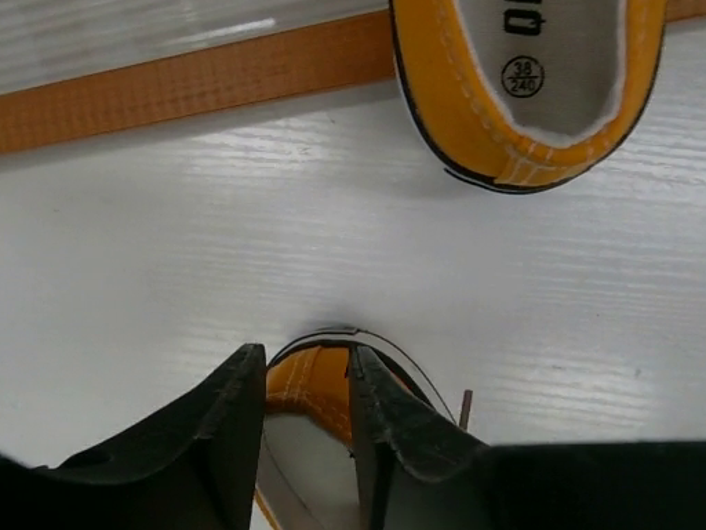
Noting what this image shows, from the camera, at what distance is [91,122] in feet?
0.614

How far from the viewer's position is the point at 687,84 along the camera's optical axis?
185mm

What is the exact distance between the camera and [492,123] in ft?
0.349

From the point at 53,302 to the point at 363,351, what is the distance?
15.5cm

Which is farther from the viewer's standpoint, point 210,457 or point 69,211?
point 69,211

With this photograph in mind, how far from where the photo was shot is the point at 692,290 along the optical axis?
19.3 centimetres

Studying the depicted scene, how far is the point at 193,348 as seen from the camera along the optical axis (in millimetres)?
216

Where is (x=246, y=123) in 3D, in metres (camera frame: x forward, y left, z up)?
(0.203, 0.040, 0.053)

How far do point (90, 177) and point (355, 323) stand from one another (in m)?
0.121

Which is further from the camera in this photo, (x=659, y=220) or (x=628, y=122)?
(x=659, y=220)

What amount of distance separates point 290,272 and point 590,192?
0.112 metres

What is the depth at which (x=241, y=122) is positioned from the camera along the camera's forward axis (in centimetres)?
20.3

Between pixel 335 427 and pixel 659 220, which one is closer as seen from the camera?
pixel 335 427

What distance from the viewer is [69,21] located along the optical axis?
0.204 meters

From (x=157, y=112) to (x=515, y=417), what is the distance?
17.1 cm

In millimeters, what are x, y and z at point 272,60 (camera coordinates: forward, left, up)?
(178, 26, 66)

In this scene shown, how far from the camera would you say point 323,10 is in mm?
193

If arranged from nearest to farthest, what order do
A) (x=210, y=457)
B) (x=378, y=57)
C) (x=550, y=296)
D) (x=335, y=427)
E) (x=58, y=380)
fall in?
(x=210, y=457)
(x=335, y=427)
(x=378, y=57)
(x=550, y=296)
(x=58, y=380)

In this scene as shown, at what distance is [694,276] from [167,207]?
194 millimetres

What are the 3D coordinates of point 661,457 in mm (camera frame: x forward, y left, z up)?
(34, -19, -12)

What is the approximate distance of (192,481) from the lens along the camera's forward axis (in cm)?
6.6

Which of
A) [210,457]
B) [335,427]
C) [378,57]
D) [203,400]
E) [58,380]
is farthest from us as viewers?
[58,380]

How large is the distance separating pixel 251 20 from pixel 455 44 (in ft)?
0.375
